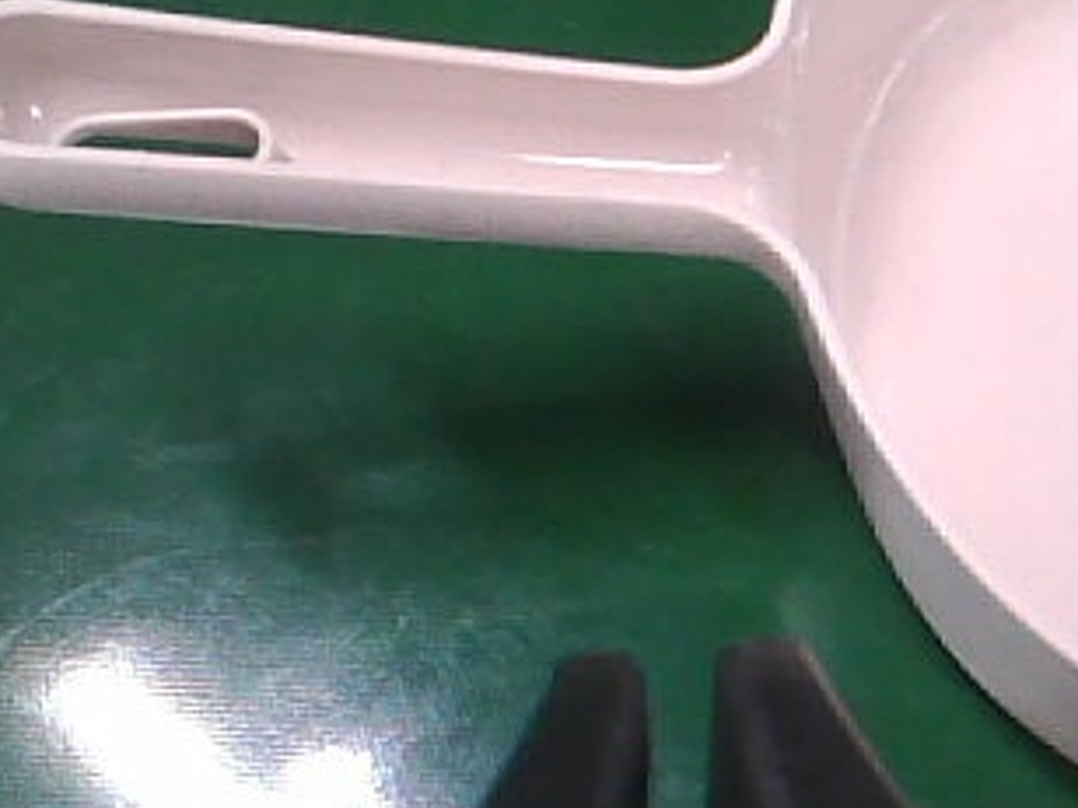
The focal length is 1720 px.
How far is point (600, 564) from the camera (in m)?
0.30
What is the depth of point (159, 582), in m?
0.30
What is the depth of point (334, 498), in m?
0.31
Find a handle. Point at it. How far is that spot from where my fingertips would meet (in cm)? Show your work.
Where the fingertips would meet: at (676, 760), depth ~ 12.0 cm
Handle: at (61, 103), depth ~ 25.2 cm
Forward = object depth - fingertip depth = 25.2 - 12.0 = 13.2 cm
Right of the fingertips ~ -8.9 cm
Down from the fingertips ~ -6.3 cm
Distance = sqrt(forward**2 + right**2 + down**2) = sqrt(13.2**2 + (-8.9)**2 + (-6.3)**2) = 17.1 cm
